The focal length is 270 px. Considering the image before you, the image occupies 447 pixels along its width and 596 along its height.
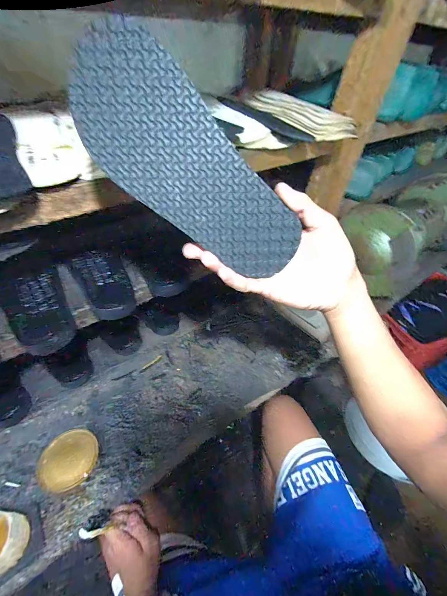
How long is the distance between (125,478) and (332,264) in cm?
49.8

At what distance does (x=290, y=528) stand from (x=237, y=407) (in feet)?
0.753

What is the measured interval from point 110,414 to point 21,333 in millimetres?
238

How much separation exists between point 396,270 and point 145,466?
733 millimetres

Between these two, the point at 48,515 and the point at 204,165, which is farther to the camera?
the point at 48,515

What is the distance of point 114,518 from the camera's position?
0.399 metres

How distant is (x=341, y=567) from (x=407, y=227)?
2.272ft

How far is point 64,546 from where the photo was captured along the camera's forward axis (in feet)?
1.332

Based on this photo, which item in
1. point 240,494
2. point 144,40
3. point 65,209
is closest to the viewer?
point 144,40

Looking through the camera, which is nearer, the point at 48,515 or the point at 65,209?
the point at 65,209

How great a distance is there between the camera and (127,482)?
471 mm

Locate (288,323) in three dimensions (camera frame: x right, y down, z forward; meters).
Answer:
(0.171, 0.068, 0.694)

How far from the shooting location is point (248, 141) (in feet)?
1.430

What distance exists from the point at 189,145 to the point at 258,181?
0.222 feet

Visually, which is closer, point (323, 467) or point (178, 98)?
point (178, 98)

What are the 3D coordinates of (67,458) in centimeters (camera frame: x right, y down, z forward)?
(-27.6, 28.4, 47.0)

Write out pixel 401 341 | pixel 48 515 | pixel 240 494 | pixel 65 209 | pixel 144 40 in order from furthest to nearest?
pixel 401 341, pixel 240 494, pixel 48 515, pixel 65 209, pixel 144 40

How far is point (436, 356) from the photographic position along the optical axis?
3.698 feet

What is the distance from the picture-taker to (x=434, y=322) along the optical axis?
48.36 inches

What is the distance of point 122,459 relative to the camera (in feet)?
1.616

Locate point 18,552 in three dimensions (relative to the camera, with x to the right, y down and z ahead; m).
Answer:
(-0.285, 0.354, 0.370)

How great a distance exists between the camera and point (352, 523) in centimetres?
49.6

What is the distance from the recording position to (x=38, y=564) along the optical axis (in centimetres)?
39.2
